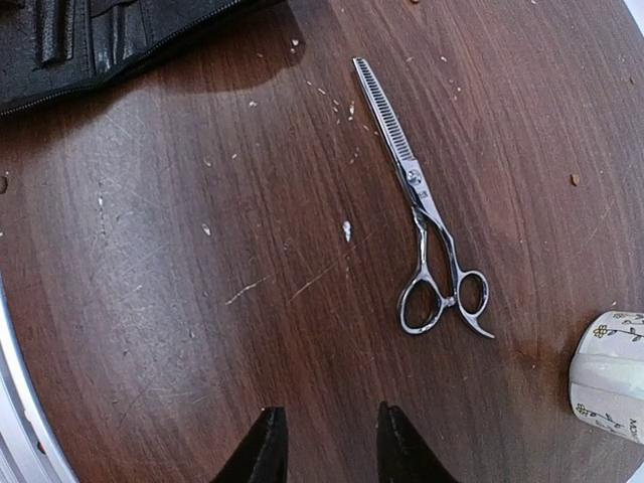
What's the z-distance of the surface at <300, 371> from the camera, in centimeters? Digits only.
15.0
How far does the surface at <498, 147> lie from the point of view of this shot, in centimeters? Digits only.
18.4
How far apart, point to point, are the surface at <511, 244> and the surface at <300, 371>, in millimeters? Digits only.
138
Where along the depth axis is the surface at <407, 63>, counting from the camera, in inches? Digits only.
6.9
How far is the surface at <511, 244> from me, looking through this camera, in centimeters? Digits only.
18.1
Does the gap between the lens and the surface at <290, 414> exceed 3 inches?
Yes
